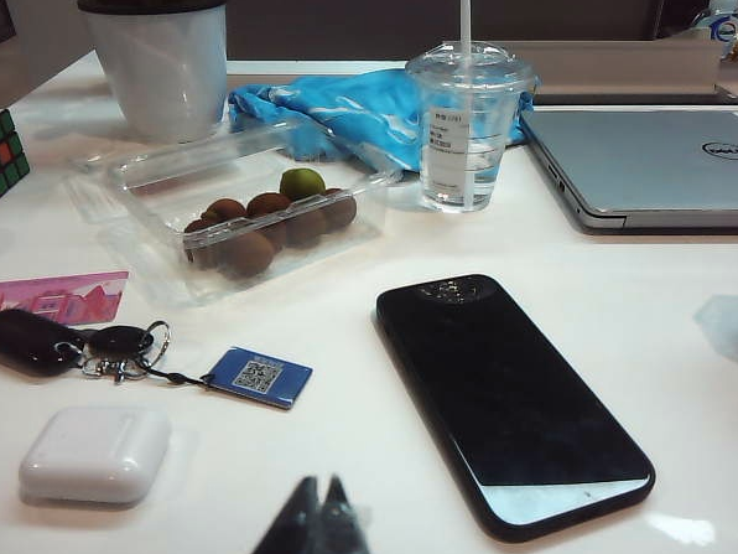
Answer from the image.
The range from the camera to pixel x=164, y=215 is 45 cm.
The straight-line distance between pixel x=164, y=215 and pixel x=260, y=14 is 41 cm.
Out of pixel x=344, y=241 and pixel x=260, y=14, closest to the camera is pixel x=344, y=241.
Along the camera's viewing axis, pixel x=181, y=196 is 47 cm out.
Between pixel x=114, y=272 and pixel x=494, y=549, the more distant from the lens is pixel x=114, y=272.
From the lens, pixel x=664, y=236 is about 42 cm away.
